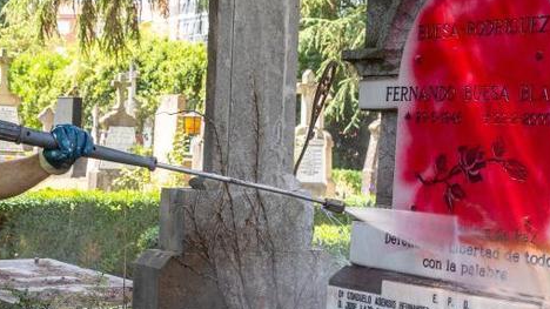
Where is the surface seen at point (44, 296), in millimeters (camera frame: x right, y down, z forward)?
(-1780, 1100, 7041)

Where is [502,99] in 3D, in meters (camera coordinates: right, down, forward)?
(0.71, -0.17, 3.02)

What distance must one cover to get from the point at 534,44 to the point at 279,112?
239 cm

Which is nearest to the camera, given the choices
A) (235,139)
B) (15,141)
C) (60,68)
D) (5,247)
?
(15,141)

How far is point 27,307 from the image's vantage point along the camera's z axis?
14.7 feet

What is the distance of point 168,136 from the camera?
2363 cm

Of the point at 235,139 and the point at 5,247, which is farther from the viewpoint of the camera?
the point at 5,247

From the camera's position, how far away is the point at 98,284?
774cm

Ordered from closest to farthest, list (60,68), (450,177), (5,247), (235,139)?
(450,177)
(235,139)
(5,247)
(60,68)

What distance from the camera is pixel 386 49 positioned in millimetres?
3354

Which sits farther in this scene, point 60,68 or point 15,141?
point 60,68

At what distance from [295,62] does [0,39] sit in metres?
35.2

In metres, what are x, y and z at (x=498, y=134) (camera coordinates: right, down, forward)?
(0.70, -0.06, 3.03)

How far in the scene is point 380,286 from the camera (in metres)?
3.28

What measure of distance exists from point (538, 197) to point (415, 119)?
557 millimetres

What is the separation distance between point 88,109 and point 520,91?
1310 inches

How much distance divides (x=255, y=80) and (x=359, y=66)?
1.65m

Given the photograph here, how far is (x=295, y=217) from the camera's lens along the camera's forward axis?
5.19m

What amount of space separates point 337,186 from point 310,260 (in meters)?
24.7

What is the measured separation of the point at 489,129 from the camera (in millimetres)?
3048

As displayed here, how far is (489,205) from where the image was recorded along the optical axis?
304 centimetres

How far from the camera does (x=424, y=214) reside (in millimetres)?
3243

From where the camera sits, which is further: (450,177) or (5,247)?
(5,247)
